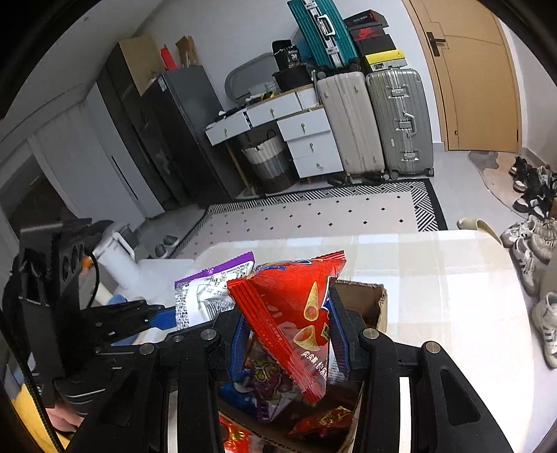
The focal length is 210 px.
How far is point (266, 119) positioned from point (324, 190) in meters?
0.720

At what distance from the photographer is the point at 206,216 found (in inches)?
82.43

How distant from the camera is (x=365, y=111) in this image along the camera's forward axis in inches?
45.78

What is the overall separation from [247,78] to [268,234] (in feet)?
4.731

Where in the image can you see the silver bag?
(205,292)

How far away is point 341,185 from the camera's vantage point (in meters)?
1.629

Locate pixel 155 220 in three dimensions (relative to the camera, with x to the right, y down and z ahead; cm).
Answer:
(-201.8, -31.4, 278.2)

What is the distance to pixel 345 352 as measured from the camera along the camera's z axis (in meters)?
0.070

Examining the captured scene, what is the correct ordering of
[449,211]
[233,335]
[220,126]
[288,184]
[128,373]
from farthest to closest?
[288,184], [220,126], [449,211], [233,335], [128,373]

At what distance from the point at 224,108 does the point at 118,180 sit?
207.7cm

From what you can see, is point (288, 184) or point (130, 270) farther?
point (288, 184)

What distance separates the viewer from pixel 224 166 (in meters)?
1.878

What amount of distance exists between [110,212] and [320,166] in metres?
3.018

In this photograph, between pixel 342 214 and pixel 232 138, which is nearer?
pixel 342 214

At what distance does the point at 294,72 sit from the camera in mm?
1139

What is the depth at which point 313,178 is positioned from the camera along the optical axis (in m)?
1.849

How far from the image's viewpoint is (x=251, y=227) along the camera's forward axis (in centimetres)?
160.6

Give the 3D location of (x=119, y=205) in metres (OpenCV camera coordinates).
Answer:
(-2.570, -0.549, 2.476)
